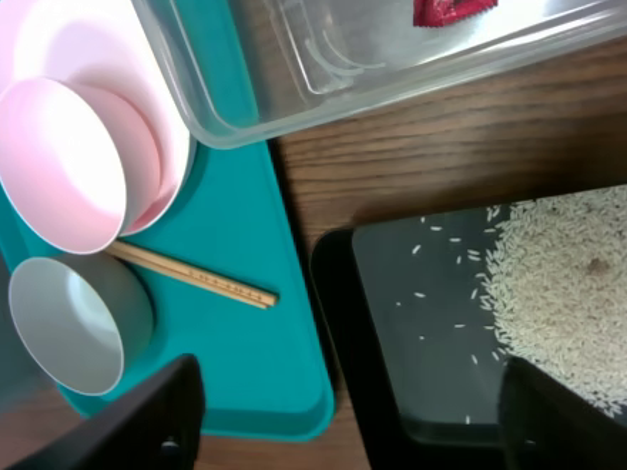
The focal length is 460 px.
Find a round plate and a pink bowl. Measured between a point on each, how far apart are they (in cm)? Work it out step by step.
Round plate: pixel (66, 34), depth ≈ 32.3 cm
Pink bowl: pixel (76, 157), depth ≈ 35.4 cm
Gap across the image ≈ 8.4 cm
Depth gap = 35.4 − 32.3 = 3.1 cm
Straight-line distance = √(gap across the image² + depth gap²) = √(8.4² + 3.1²) = 9.0 cm
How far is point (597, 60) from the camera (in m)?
0.221
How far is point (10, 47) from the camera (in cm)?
33.5
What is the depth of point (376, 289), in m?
0.300
